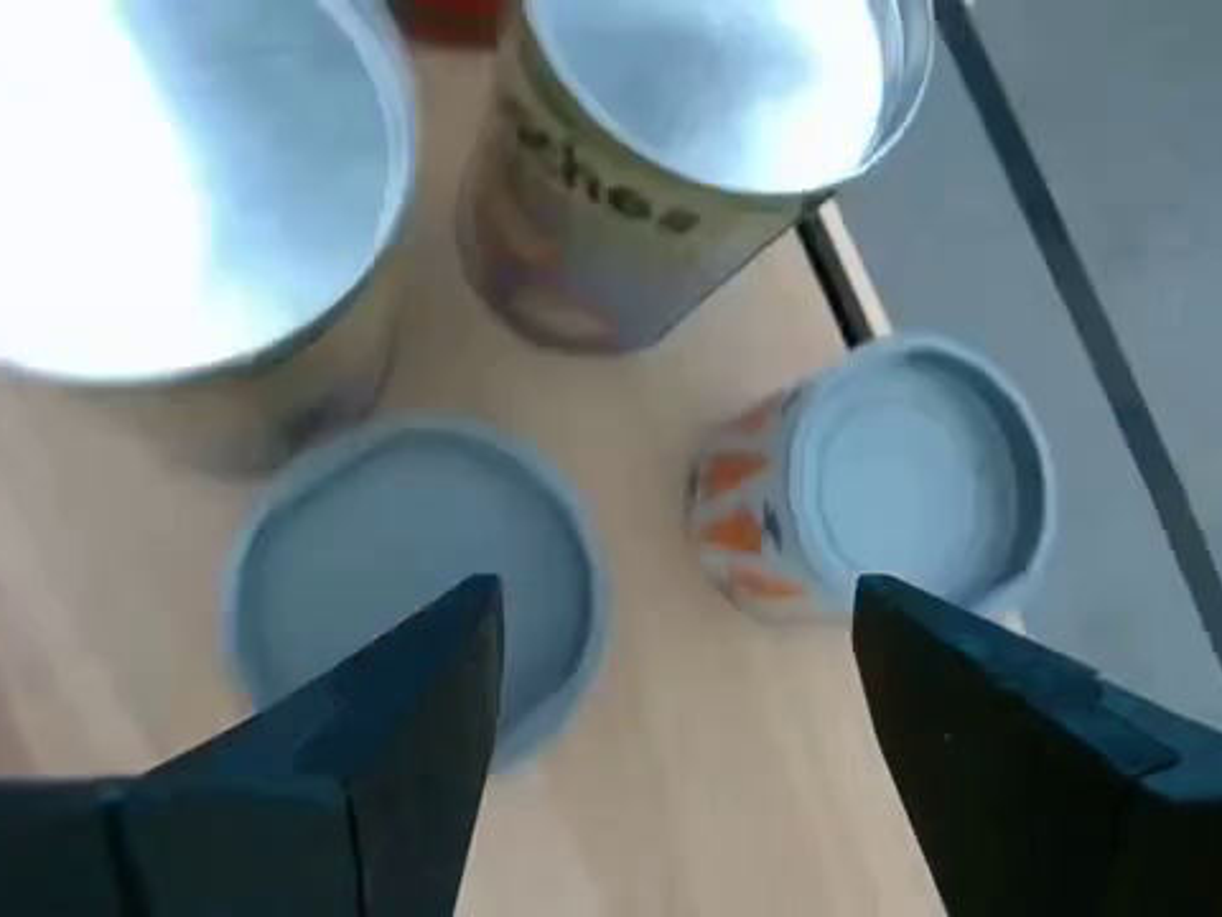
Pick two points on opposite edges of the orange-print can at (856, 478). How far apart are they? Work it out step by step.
Actual span ≈ 8.3 cm
Edge pixels: (690, 481), (1051, 475)
Span in pixels = √((1051 - 690)² + (481 - 475)²) = 361 px
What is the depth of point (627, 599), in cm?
21.6
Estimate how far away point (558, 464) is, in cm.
21.6
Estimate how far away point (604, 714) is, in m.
0.21
